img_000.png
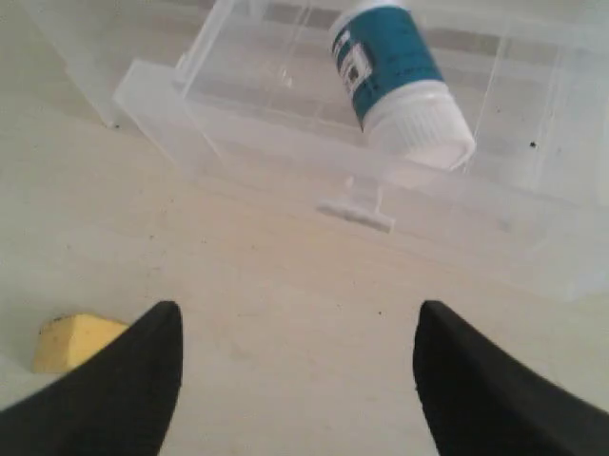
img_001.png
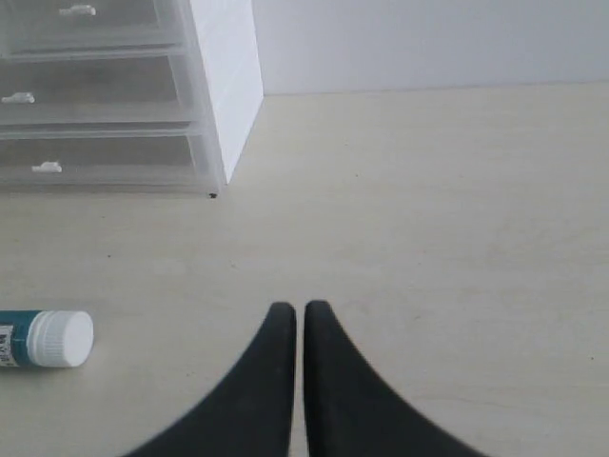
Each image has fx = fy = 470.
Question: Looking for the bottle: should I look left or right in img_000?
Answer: right

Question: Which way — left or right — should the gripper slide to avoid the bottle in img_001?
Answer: right

